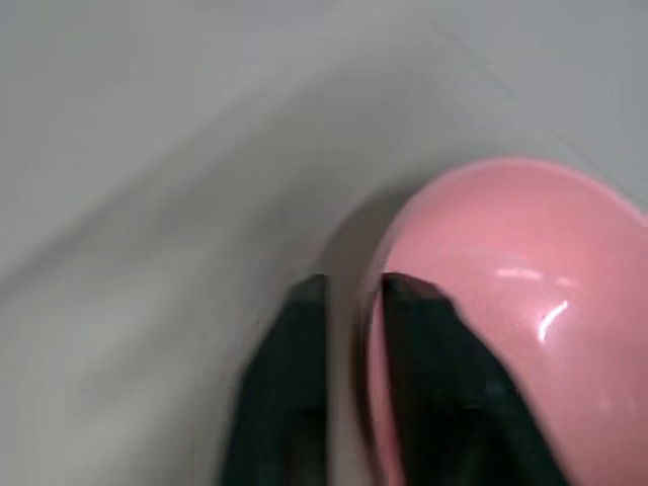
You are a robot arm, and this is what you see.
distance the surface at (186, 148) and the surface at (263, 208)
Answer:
approx. 1.5 inches
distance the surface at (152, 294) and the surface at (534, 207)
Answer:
approx. 5.2 inches
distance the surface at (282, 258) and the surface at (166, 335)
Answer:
approx. 1.9 inches
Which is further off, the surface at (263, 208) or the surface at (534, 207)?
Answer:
the surface at (263, 208)
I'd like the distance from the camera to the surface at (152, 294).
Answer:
approx. 5.2 inches
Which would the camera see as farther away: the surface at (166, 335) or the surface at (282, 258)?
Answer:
the surface at (282, 258)
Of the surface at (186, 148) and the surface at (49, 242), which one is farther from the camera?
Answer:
the surface at (186, 148)
